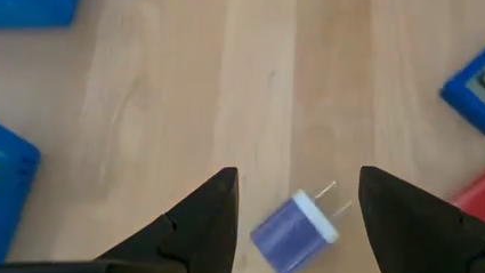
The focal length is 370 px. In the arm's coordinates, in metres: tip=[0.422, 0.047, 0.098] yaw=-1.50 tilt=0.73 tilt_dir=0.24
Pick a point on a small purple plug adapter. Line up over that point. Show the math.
Small purple plug adapter: at (293, 232)
Going straight down, the gripper lands at: (308, 207)
Gap right in the image: about -0.007 m
Gap up in the image: about -0.011 m
Image right, in the arm's axes = (cos(yaw), sin(yaw)) = (cos(-1.50), sin(-1.50)) = (0.071, -0.997)
Image up, in the arm's axes = (-sin(yaw), cos(yaw)) = (0.997, 0.071)
Move = gap right * image right + gap up * image up = -0.007 * (0.071, -0.997) + (-0.011) * (0.997, 0.071) = (-0.011, 0.006) m
Target = tip + move = (0.422, 0.047) + (-0.011, 0.006) = (0.411, 0.053) m
Distance to move = sqrt((-0.011)^2 + 0.006^2) = 0.013 m
Already lined up (within 0.02 m)? 0.013 < 0.02, so yes
